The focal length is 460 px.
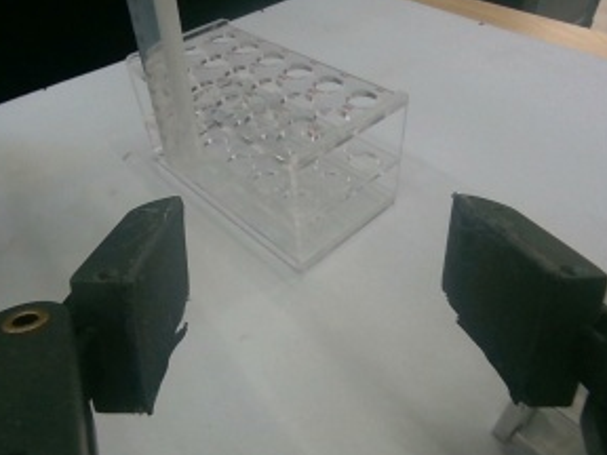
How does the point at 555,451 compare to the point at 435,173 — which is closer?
the point at 555,451

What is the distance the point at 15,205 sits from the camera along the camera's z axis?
0.967 ft

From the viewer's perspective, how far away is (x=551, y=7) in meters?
1.55

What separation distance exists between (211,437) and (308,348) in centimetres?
5.8

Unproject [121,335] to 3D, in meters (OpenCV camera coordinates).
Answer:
(-0.029, 0.018, 0.072)

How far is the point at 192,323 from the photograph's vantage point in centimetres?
22.6

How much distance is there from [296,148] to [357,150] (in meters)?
0.07

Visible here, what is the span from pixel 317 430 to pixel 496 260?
130 millimetres

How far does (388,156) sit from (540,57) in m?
0.24

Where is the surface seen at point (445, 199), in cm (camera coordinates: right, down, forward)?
(8.6, -1.7, 28.3)

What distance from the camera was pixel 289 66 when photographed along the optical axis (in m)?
0.26

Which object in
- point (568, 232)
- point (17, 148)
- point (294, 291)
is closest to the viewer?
point (294, 291)

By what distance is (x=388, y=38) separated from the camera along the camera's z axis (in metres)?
0.44

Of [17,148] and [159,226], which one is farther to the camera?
[17,148]

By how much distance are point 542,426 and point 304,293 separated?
0.12 m

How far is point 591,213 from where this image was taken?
0.27 metres

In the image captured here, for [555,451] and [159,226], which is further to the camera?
[555,451]

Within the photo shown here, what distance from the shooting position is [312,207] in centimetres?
23.6

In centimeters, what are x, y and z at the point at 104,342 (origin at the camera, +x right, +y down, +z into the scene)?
(-3.2, 1.9, 7.2)

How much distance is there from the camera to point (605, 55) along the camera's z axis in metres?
0.44

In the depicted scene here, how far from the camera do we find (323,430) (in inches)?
7.36

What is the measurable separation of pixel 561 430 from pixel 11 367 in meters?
0.18

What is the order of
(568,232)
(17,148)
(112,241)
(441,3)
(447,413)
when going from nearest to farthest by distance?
(112,241) < (447,413) < (568,232) < (17,148) < (441,3)
